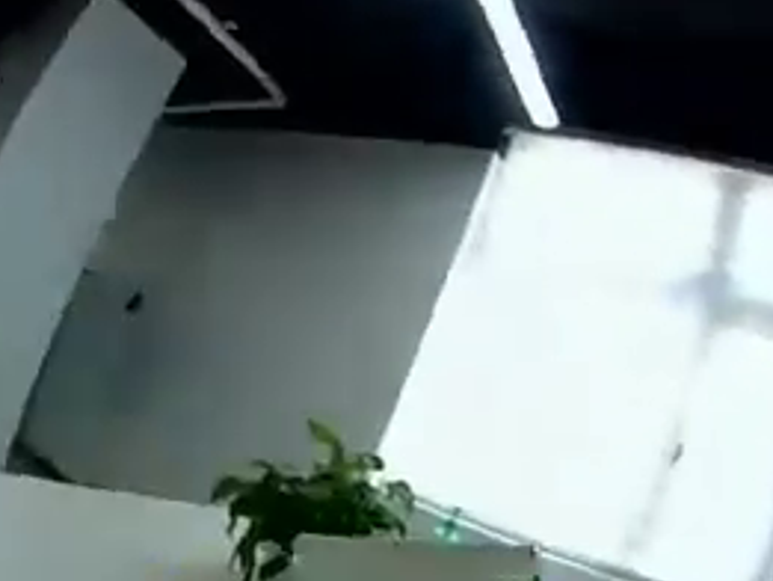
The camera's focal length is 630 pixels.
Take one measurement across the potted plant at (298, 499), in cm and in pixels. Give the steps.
Real size ≈ 32.6 cm
Edge pixels: (228, 526), (383, 468)
Apparent size = sqrt((383 - 228)^2 + (526 - 468)^2) = 165 px
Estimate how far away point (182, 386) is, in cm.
335.6
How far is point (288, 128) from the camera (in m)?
3.757
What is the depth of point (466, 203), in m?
3.032
